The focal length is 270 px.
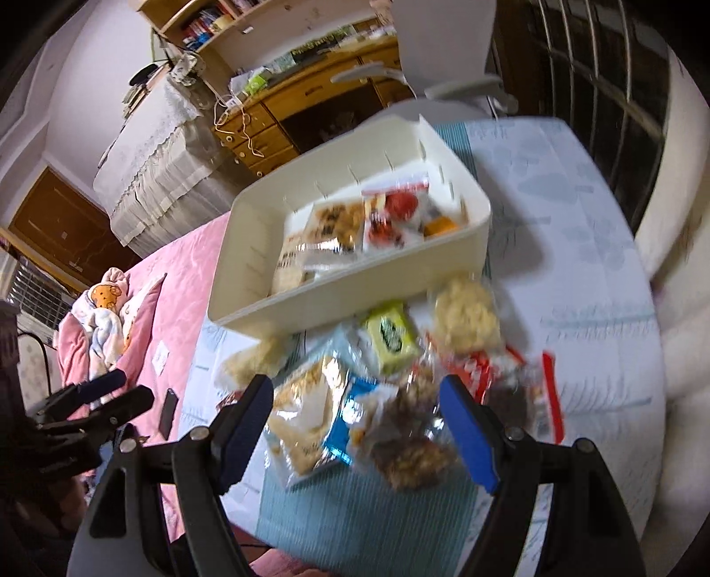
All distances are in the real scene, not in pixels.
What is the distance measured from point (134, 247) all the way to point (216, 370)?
240.9cm

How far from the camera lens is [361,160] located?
0.374 metres

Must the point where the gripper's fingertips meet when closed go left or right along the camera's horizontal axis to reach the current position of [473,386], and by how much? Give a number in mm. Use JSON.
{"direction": "right", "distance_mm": 97}

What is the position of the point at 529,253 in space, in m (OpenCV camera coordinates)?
(0.189, -0.057, 0.249)

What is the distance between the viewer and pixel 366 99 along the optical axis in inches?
50.84

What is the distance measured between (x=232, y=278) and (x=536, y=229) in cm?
38.7

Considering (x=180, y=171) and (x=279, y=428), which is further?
(x=180, y=171)

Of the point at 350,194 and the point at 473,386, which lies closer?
the point at 473,386

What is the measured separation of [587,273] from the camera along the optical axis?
0.686 feet

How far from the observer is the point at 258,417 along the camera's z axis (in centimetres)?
9.6

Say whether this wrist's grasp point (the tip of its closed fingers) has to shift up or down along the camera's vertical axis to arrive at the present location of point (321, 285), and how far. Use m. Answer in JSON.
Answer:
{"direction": "up", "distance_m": 0.055}

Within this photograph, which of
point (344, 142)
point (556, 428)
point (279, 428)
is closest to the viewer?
point (556, 428)

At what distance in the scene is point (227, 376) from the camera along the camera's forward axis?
0.309 m

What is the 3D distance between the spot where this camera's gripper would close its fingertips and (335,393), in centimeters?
12.0

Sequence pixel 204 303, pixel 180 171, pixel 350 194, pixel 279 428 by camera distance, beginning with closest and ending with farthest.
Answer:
pixel 279 428 < pixel 350 194 < pixel 204 303 < pixel 180 171

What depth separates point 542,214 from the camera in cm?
25.7

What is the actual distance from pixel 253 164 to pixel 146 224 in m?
1.066

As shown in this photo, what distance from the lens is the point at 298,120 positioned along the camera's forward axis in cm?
121.5

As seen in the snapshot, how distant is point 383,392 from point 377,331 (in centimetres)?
7.6

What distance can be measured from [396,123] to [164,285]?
1006 mm

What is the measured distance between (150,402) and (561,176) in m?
0.508

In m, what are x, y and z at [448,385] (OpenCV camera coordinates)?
(0.039, 0.034, 0.106)

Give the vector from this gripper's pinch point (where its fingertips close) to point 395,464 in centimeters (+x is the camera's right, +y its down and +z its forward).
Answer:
(3.2, 9.6, 6.9)

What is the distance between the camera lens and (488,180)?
0.309m

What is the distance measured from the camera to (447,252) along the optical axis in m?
0.220

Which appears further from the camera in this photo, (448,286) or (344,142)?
(344,142)

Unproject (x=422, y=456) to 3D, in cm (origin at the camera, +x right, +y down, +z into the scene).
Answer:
(5.4, 12.2, 19.1)
